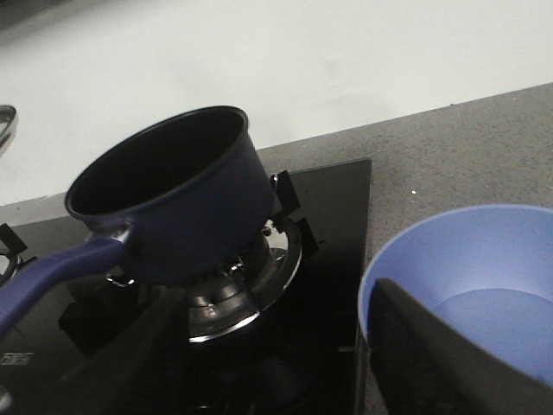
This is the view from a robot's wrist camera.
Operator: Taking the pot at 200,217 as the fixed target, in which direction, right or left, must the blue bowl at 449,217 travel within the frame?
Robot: left
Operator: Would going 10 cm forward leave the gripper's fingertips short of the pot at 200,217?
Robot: yes
